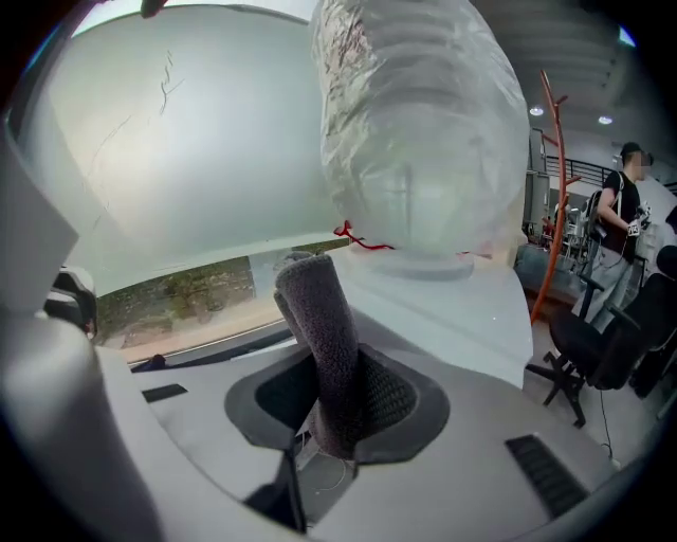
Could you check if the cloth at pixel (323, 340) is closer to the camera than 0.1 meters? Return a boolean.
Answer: True
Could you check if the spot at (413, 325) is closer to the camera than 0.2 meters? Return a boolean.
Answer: True
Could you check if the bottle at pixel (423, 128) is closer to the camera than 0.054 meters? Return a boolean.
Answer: False
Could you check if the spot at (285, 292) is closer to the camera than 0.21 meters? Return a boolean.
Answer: True
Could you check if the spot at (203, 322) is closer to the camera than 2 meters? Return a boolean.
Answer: True
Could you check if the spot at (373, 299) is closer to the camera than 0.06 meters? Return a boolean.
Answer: False
